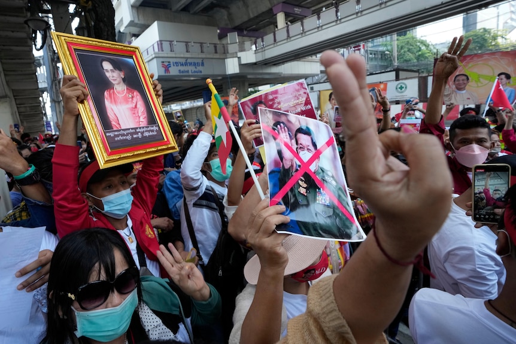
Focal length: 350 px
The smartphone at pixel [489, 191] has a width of 8.6 centimetres.
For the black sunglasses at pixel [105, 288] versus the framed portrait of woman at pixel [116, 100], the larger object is the framed portrait of woman.
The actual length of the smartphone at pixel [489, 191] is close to 15.2 centimetres.
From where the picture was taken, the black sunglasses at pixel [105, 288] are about 77.6 centimetres away.
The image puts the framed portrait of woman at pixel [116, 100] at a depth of 99.8 centimetres.
